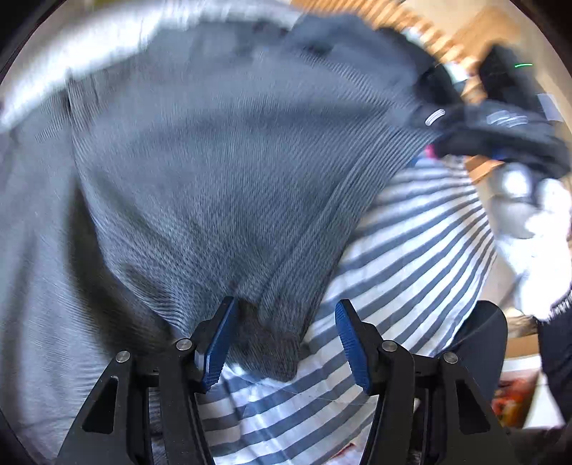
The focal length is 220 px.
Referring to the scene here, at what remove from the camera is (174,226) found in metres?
0.12

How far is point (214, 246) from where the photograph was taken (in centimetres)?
12.8

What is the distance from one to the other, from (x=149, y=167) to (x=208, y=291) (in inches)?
3.96

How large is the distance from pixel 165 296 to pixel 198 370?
0.229 ft

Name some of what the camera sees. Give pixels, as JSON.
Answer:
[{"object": "striped cover", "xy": [410, 258]}]

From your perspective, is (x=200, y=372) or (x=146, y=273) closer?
(x=200, y=372)

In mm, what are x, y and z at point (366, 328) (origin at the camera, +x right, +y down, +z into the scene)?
(34, 36, 86)

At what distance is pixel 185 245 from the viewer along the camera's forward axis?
0.404 feet

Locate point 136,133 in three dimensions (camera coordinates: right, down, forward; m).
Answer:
(-0.125, -0.094, 0.137)

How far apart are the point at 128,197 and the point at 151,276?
59mm

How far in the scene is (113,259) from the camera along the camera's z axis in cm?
11.4

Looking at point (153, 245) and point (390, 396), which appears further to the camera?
point (153, 245)

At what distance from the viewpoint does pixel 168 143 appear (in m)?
0.14

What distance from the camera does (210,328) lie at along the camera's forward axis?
0.275 feet

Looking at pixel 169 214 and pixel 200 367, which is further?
pixel 169 214

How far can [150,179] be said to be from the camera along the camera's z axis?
0.13 m

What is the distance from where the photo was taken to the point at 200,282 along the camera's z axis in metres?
0.12

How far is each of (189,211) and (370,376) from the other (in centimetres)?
13.0
